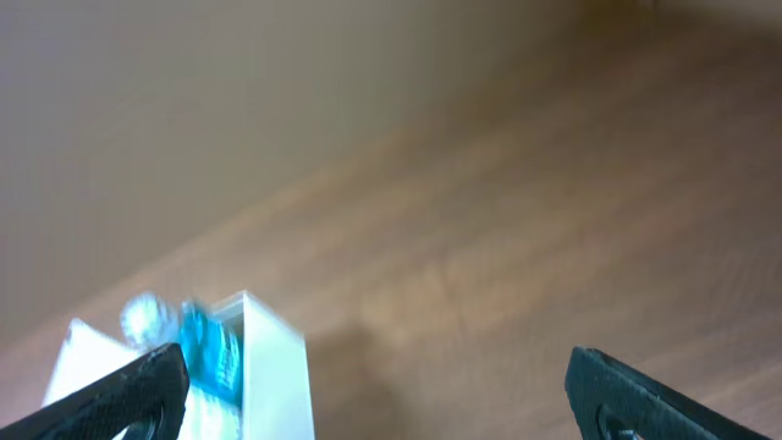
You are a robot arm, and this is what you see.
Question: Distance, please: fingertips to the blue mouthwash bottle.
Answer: 27 centimeters.

